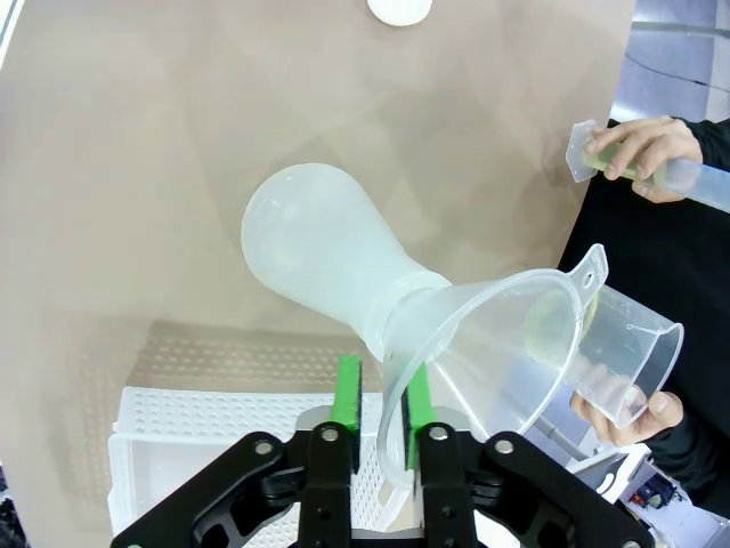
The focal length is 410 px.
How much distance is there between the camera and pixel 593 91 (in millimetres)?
407

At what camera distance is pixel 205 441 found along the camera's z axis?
0.264 metres

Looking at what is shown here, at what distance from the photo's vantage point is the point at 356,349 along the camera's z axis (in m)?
0.389

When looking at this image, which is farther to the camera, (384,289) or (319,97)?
(319,97)

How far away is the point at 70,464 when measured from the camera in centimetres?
29.1

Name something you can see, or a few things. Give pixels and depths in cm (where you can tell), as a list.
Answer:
- clear funnel (502, 343)
- frosted conical flask (319, 257)
- clear beaker (625, 355)
- graduated cylinder (691, 179): 27.6 cm

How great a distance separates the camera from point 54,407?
0.270m

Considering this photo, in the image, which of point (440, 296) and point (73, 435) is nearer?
point (440, 296)

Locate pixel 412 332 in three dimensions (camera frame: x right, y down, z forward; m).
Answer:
(0.015, 0.017, 0.133)

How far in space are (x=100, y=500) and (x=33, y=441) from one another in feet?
0.326

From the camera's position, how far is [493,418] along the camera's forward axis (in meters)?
0.167

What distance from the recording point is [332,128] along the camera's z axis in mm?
300

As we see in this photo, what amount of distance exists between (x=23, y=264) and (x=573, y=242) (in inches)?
22.50

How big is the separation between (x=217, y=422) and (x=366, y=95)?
27.7 cm

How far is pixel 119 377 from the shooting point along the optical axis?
29.2cm

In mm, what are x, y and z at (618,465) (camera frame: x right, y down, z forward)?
(859, 631, 1134)

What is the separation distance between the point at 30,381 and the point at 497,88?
490 millimetres

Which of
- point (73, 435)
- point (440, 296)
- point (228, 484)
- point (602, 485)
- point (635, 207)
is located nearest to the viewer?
point (228, 484)
